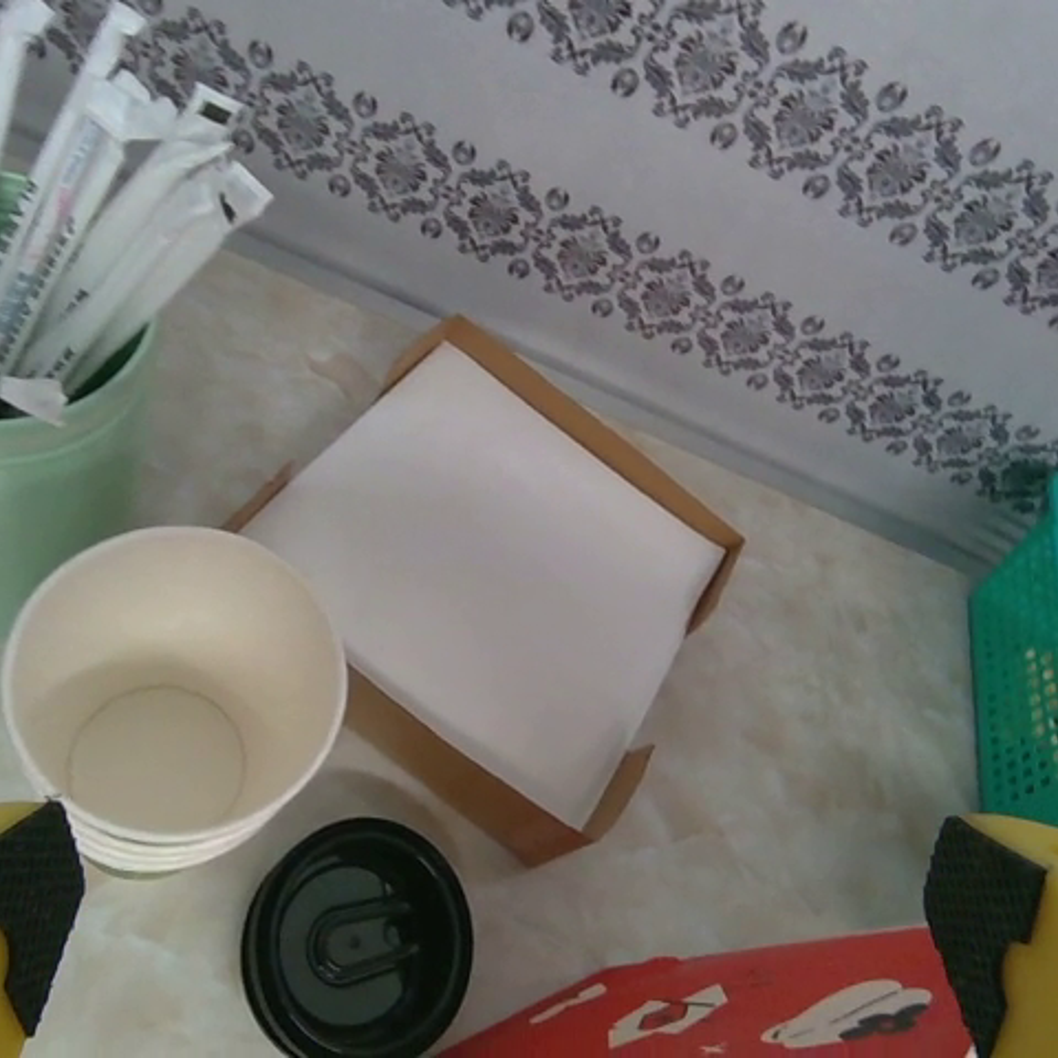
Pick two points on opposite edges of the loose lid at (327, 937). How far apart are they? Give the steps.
Actual size ~ 9.1 cm
Opposite edges: (241, 937), (472, 937)
Apparent size = 472 - 241 = 231 px
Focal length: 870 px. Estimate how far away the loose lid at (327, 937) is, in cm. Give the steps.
Depth = focal length * actual size / apparent size = 870 * 9.1 / 231 = 34.3 cm
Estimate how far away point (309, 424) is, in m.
0.478
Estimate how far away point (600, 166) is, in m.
0.482
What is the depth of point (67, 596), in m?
0.239
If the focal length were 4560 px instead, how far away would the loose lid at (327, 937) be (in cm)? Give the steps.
Depth = focal length * actual size / apparent size = 4560 * 9.1 / 231 = 179.6 cm
